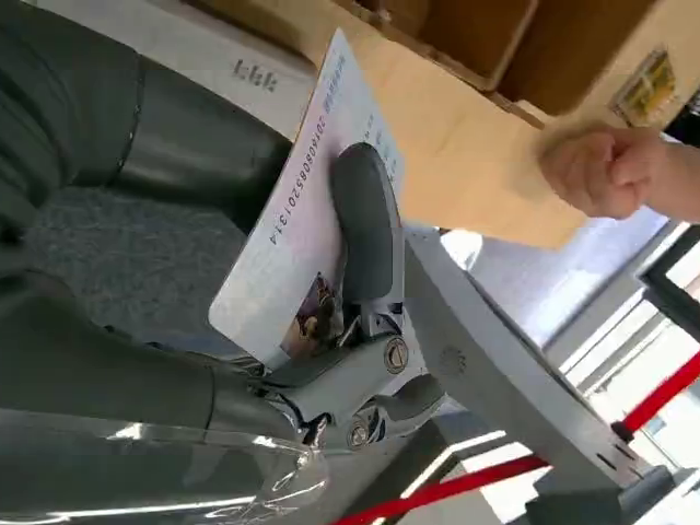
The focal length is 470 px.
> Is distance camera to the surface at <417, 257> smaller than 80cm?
nope
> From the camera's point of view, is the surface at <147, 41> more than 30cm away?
nope
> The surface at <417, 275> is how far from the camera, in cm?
roughly 136.4cm
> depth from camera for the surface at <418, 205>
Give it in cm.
roughly 39.6cm
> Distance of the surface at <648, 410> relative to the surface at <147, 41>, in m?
roughly 1.445m
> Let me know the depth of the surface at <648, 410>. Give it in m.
roughly 1.233m
